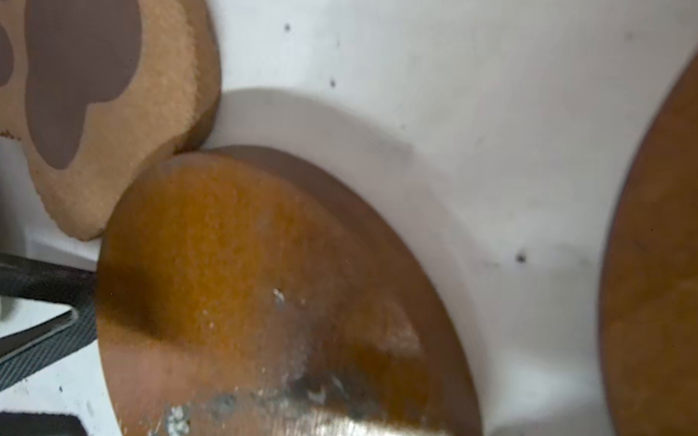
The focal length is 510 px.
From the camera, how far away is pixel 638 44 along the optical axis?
0.07 meters

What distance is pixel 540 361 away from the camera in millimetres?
86

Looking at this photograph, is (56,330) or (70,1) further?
(56,330)

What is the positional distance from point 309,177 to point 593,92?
5.0cm

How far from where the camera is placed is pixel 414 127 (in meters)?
0.09

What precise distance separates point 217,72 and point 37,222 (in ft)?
0.35

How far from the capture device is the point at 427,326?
0.289 ft

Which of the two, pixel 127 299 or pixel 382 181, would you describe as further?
pixel 127 299

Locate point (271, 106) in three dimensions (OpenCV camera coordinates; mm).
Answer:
(-17, -22, 109)

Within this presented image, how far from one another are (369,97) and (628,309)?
52mm

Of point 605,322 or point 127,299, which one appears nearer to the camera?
point 605,322

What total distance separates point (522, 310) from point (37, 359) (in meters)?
0.14

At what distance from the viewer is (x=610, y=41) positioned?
7.0 cm

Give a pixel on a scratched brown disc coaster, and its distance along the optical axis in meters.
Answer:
[280,347], 0.104 meters

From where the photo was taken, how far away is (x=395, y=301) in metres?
0.09

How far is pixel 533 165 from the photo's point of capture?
7.9 cm

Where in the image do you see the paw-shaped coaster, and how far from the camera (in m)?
(83, 30), 0.131 m

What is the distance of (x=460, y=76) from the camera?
0.08m

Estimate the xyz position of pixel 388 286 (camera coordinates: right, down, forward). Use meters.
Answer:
(0.007, 0.011, 0.086)
